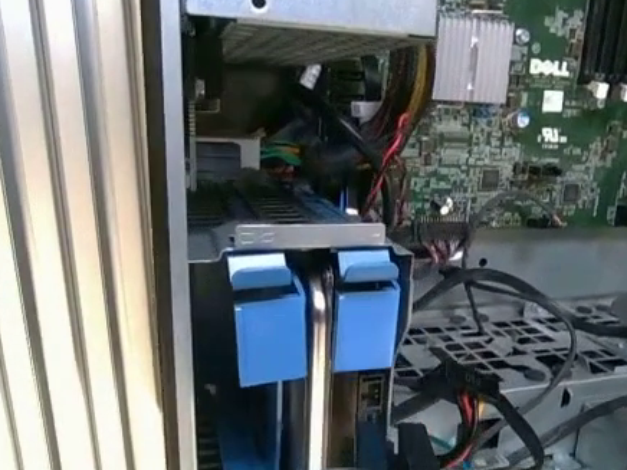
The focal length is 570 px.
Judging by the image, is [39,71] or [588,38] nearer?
[39,71]

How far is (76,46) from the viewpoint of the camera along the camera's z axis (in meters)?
0.289

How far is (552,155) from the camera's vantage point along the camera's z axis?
0.335 meters

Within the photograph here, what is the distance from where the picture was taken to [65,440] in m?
0.330

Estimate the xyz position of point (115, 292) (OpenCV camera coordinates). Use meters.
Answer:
(-0.109, 0.032, 0.318)

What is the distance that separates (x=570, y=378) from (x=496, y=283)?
92 mm

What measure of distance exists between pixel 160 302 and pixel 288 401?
0.257ft

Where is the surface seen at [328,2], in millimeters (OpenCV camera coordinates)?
(4, -56, 142)

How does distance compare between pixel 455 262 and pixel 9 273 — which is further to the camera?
pixel 455 262

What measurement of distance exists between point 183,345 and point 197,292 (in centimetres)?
2.3

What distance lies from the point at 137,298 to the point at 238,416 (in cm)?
9.3

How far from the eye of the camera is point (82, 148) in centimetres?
29.9

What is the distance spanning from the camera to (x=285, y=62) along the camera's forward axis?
0.253m

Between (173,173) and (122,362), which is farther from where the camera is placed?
(122,362)

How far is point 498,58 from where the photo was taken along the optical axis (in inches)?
11.91

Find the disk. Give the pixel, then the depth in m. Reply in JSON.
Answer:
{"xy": [318, 361], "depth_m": 0.178}

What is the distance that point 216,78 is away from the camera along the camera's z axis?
0.176 metres

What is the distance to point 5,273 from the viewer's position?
0.304m
